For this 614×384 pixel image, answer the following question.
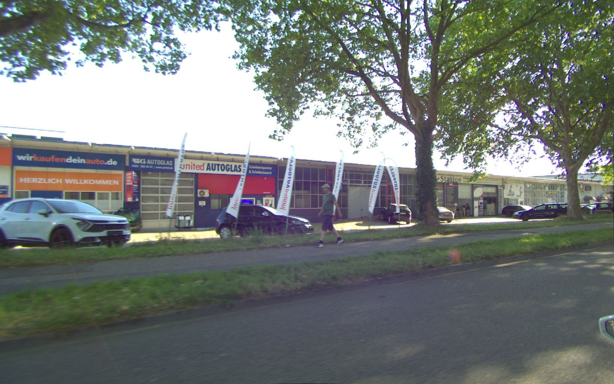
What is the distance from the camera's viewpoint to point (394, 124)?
63.8 ft

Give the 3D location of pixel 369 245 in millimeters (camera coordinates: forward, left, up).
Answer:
(8518, -1640, -1343)

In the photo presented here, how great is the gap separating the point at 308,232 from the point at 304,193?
1729 centimetres

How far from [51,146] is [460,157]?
28341 mm

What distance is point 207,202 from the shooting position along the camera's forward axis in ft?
76.7

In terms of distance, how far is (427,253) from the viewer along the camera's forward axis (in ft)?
24.5

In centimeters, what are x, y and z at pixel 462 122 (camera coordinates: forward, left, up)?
(2000, -974, 439)

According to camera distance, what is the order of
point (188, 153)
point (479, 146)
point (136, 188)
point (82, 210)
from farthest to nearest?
point (479, 146), point (188, 153), point (136, 188), point (82, 210)

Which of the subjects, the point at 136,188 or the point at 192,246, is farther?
the point at 136,188

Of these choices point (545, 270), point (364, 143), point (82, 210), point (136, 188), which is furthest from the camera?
point (136, 188)

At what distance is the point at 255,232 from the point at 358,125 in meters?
11.3

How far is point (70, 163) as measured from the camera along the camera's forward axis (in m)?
19.2

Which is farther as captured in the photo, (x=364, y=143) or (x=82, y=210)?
(x=364, y=143)

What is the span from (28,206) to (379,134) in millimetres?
16692

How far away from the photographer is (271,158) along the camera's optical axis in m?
26.0

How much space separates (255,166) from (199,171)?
14.0ft

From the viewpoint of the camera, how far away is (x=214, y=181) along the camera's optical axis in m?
23.5

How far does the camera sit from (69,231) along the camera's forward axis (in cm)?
873

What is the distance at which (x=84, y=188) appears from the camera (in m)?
24.1

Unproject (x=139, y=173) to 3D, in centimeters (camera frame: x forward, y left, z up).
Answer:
(2128, 1146, 134)

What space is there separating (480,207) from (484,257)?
42868 millimetres

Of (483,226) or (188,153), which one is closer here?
(483,226)

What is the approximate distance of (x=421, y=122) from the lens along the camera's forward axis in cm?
1402
